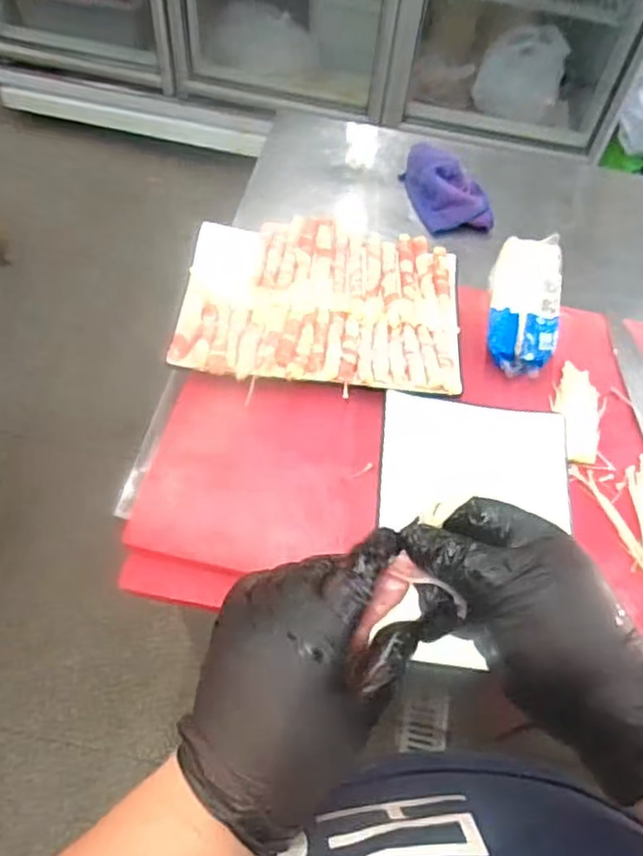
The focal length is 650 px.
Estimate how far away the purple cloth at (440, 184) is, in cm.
89.6
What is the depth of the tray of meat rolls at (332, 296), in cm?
69.9
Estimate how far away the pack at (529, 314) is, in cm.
72.3
